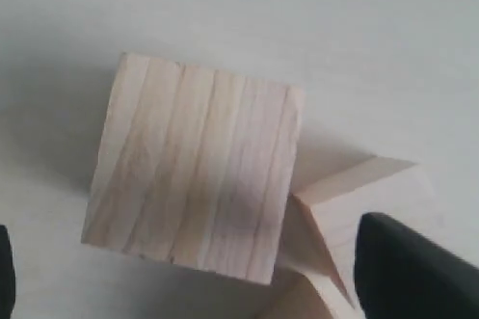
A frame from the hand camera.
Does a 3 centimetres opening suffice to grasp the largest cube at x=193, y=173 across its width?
nope
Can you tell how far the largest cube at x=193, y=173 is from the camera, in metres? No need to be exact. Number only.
0.14
